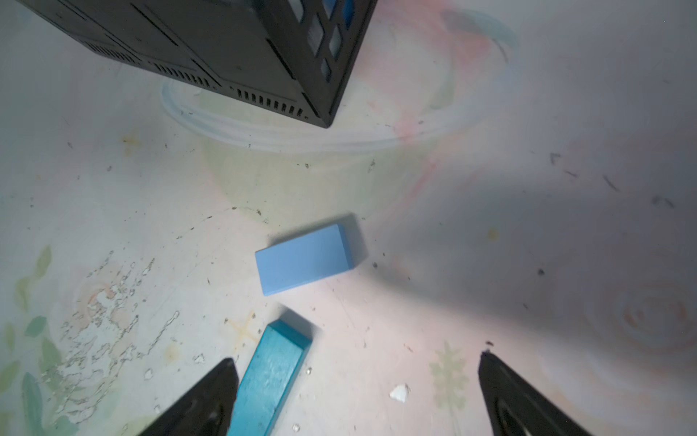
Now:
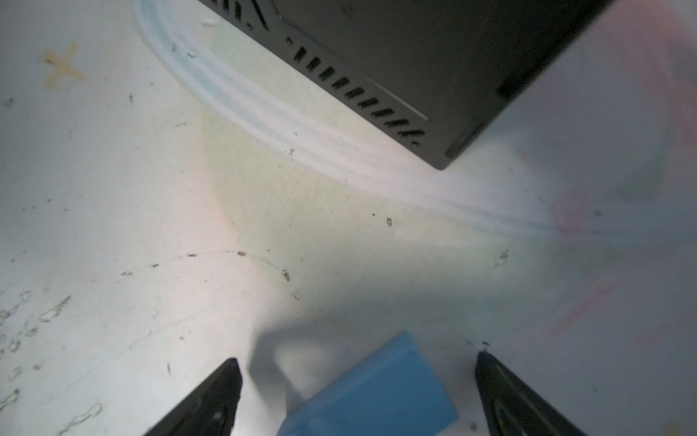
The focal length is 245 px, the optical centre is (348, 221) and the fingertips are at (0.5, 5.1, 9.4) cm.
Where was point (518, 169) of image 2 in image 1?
[371, 113]
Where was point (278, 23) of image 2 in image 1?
[223, 82]
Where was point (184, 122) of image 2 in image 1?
[194, 149]
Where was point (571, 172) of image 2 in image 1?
[400, 104]
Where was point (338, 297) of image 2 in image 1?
[288, 215]
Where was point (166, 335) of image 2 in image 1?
[204, 263]
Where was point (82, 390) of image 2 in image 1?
[168, 305]
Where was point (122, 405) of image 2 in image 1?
[188, 308]
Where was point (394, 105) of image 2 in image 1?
[283, 101]
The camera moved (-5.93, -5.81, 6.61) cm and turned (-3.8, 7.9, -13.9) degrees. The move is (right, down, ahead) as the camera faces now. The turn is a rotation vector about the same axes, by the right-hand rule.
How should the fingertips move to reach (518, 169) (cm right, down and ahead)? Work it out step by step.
Same point in image 1: (371, 113)
Lens distortion: small
With the camera's turn undone = (371, 113) rotated by (3.8, -7.9, 13.9) degrees = (365, 99)
Parallax in x = 365 - 518 = -153 px
Pixels from centre = 365 - 348 = 17 px
Depth = (focal length * move right - pixels from centre * move ahead) / parallax = (245 * (-5.93) - 17 * 6.61) / (-153) = (-1452.85 - 112.37) / (-153) = -1565.22 / (-153) = 10.2 cm
Right of the camera ~ 7.1 cm
Down from the camera ~ -2.0 cm
Offset = (right, down, depth) - fingertips = (7.1, -2.0, 10.2) - (0.5, 5.1, 9.4) = (6.6, -7.1, 0.8) cm
Would the fingertips close on that exact spot? no
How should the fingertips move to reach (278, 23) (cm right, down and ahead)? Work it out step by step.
Same point in image 1: (223, 82)
Lens distortion: small
With the camera's turn undone = (223, 82) rotated by (3.8, -7.9, 13.9) degrees = (215, 14)
Parallax in x = 215 - 278 = -63 px
Pixels from centre = 215 - 348 = -133 px
Depth = (focal length * move right - pixels from centre * move ahead) / parallax = (245 * (-5.93) - (-133) * 6.61) / (-63) = (-1452.85 - (-879.13)) / (-63) = -573.72 / (-63) = 9.1 cm
Right of the camera ~ -2.6 cm
Down from the camera ~ -6.8 cm
Offset = (right, down, depth) - fingertips = (-2.6, -6.8, 9.1) - (0.5, 5.1, 9.4) = (-3.1, -11.9, -0.3) cm
Would the fingertips close on that exact spot? no
